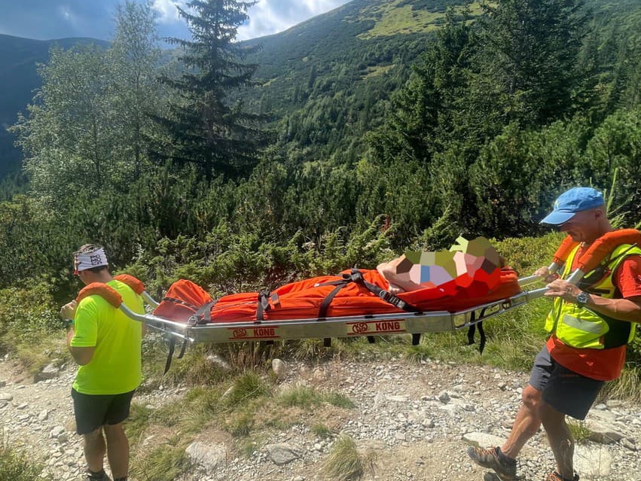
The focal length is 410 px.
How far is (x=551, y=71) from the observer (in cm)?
2099

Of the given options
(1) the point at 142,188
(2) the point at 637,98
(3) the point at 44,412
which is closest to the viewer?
(3) the point at 44,412

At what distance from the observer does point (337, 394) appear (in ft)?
15.4

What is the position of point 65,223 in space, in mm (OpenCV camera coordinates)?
(-6669, -444, 10607)

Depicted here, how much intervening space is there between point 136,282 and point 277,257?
410cm

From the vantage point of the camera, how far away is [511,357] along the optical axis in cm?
514

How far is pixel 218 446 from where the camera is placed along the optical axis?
4090 millimetres

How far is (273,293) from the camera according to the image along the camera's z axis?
10.4ft

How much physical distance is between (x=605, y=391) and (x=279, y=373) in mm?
3611

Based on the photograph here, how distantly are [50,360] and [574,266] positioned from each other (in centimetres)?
718

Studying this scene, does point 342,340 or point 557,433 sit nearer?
point 557,433

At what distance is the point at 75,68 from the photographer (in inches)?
911

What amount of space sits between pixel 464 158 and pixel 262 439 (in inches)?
344

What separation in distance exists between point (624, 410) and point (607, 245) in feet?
8.22

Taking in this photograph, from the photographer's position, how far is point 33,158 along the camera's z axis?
76.8 ft

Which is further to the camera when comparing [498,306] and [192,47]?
[192,47]

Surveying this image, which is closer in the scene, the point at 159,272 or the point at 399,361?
the point at 399,361

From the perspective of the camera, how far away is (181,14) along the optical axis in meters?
20.2

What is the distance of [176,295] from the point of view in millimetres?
3385

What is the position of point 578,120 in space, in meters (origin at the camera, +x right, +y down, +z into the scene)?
(6.60, -3.08, 10.89)

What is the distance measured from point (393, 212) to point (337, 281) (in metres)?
6.09

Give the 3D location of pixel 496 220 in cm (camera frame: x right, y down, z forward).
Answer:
(388, -44, 931)

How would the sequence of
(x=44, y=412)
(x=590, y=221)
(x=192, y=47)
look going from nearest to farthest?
1. (x=590, y=221)
2. (x=44, y=412)
3. (x=192, y=47)
